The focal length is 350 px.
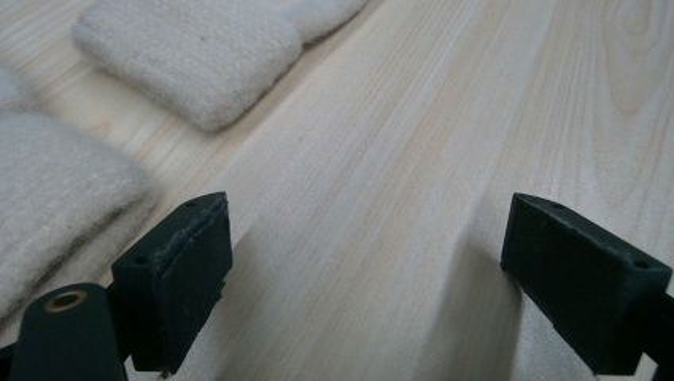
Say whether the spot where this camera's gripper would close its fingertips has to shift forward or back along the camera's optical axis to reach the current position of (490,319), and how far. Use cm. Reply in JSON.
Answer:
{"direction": "back", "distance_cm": 1.7}

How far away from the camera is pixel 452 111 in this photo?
0.13 metres

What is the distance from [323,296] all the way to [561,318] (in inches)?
2.29

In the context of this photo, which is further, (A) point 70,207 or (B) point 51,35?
(B) point 51,35

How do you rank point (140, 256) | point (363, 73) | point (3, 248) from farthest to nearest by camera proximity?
1. point (363, 73)
2. point (3, 248)
3. point (140, 256)

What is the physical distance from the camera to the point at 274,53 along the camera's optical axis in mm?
131

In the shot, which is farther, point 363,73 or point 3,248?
point 363,73

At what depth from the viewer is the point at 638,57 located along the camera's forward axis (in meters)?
0.14

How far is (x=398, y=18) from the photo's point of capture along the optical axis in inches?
6.13

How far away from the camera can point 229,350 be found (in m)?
0.09

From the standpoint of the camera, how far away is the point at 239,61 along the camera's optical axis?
125mm

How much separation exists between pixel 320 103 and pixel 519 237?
0.271ft

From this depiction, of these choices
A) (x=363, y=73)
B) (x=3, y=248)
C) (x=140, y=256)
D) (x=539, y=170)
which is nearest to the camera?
(x=140, y=256)

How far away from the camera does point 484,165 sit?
119 millimetres

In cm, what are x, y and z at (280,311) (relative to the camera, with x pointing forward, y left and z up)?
(9.7, 1.6, -3.4)

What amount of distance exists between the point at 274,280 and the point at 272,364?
0.87 inches

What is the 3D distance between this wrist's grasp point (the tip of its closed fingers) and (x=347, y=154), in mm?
22

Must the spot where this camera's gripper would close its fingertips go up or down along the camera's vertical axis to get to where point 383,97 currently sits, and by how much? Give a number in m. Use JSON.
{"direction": "up", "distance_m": 0.044}

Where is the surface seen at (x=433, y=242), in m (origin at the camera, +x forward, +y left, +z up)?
(0.107, -0.030, -0.016)

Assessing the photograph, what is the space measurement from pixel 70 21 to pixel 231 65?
93 millimetres

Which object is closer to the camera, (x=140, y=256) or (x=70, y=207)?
(x=140, y=256)

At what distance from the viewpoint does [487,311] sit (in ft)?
0.32

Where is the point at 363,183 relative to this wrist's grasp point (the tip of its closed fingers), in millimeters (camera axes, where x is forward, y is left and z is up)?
(2, 1, 10)

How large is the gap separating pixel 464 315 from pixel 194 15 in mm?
142

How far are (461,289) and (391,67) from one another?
90 mm

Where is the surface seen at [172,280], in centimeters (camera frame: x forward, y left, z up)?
(6.3, 3.0, -1.6)

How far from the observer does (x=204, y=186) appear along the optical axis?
0.377ft
